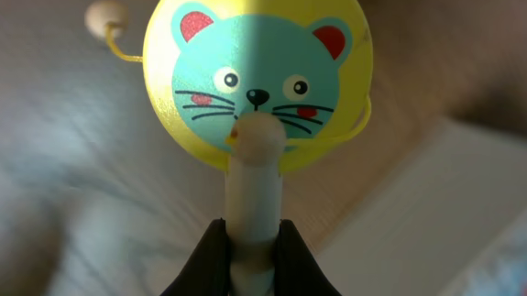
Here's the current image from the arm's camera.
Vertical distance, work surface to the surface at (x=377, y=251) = 0.04 meters
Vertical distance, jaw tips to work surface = 0.13 meters
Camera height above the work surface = 0.21 meters
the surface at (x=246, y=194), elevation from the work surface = 0.14 meters
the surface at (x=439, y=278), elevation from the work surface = 0.08 meters
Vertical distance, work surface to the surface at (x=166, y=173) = 0.00 meters
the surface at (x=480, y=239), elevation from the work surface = 0.08 meters
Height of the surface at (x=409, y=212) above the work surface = 0.03 meters
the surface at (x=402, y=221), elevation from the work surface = 0.04 meters
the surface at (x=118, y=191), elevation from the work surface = 0.00 meters
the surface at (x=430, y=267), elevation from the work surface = 0.08 meters
